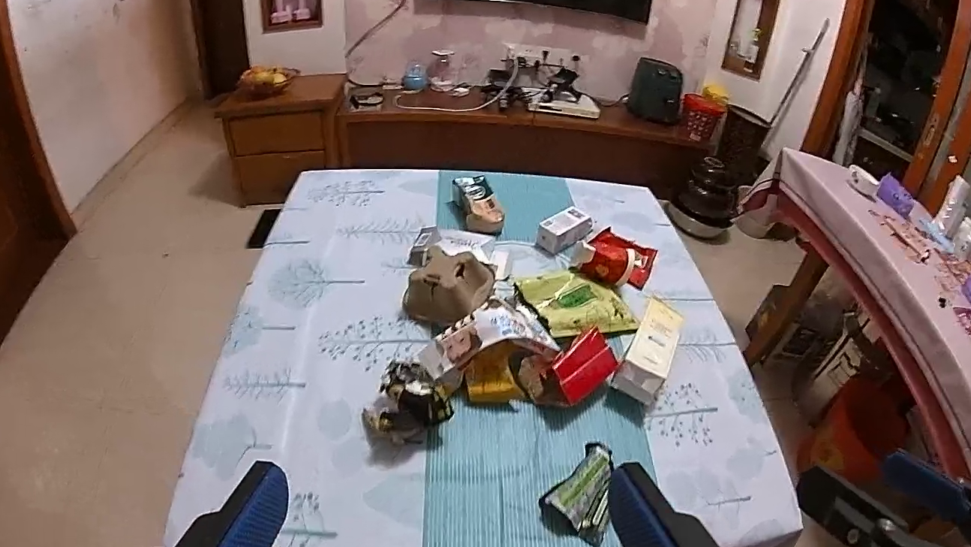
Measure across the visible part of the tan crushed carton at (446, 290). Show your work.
True span ≈ 10.1 cm
Edges: (423, 323), (473, 252)
Span in pixels = √((473 - 423)² + (323 - 252)²) = 87 px
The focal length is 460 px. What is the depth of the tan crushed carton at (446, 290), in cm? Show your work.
Depth = focal length · true span / span in pixels = 460 · 10.1 / 87 = 53.4 cm
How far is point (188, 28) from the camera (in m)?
2.494
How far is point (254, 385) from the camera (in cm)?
47.0
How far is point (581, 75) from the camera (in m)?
2.026
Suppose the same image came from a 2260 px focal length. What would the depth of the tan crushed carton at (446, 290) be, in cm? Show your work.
Depth = focal length · true span / span in pixels = 2260 · 10.1 / 87 = 262.4 cm
